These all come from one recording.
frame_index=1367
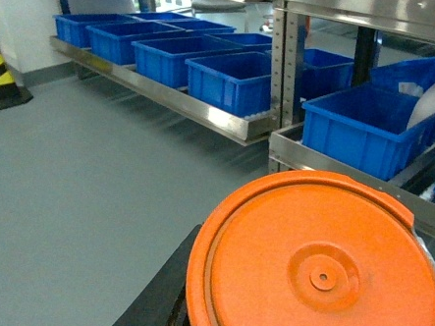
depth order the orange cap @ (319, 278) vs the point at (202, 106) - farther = The point at (202, 106).
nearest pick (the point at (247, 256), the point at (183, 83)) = The point at (247, 256).
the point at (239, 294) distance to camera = 0.068 metres.
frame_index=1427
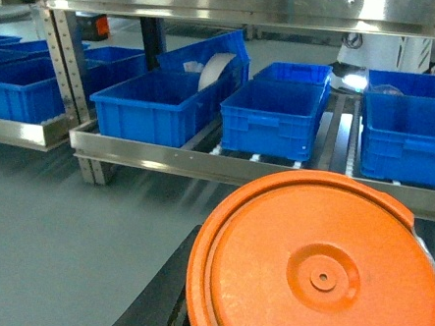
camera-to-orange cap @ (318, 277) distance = 0.066 metres.
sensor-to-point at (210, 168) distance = 1.403 metres.
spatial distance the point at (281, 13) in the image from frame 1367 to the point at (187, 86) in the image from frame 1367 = 0.619 metres.
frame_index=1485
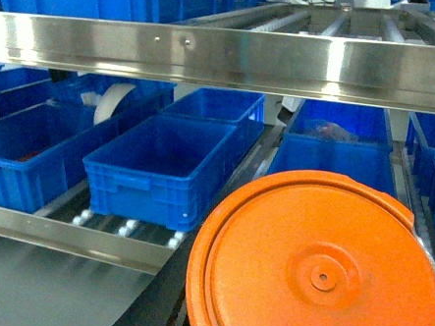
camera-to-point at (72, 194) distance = 1.256 metres.
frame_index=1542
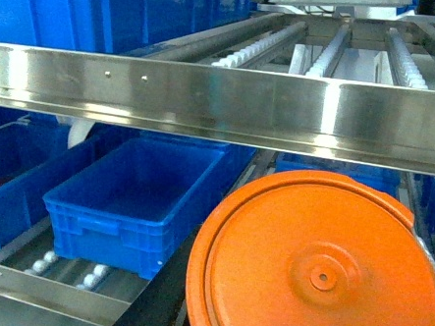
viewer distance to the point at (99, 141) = 1.362 metres.
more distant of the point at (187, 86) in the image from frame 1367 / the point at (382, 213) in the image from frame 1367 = The point at (187, 86) in the image from frame 1367.
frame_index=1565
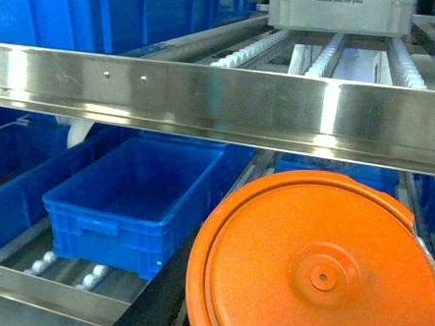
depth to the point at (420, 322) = 0.065 metres.
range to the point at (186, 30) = 0.817 metres.
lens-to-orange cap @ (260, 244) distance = 0.069 metres.
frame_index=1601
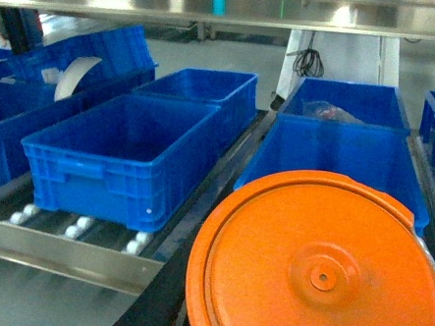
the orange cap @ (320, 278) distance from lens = 0.066 metres.
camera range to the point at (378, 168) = 1.027 metres.
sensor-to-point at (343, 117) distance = 1.278 metres.
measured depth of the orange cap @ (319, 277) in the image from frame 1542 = 0.066 metres.
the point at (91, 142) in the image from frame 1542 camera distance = 1.315 metres.
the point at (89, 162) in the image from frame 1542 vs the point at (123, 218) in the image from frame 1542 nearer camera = The point at (123, 218) in the image from frame 1542.
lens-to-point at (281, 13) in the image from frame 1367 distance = 1.363 metres.
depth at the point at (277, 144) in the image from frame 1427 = 1.384 metres.
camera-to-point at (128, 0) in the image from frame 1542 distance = 0.602 metres.
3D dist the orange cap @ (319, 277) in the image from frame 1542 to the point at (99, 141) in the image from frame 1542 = 1.365 metres.
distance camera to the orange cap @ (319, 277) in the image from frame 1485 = 0.067 metres.
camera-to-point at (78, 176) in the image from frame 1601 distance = 0.869 metres.
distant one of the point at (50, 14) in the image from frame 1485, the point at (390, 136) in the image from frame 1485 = The point at (390, 136) in the image from frame 1485.
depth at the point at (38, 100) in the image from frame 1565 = 0.622 metres.
